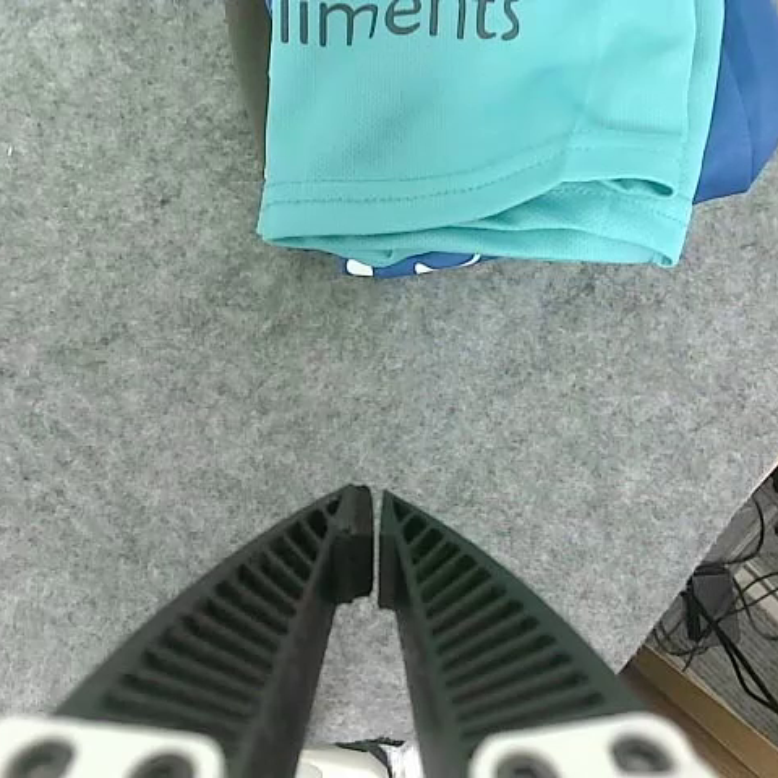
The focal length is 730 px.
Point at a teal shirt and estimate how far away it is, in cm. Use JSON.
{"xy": [488, 146], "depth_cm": 21.9}
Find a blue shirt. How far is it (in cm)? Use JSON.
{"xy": [756, 83], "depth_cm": 21.7}
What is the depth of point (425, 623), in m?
0.10
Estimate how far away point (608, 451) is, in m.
0.28
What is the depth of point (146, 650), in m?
0.09
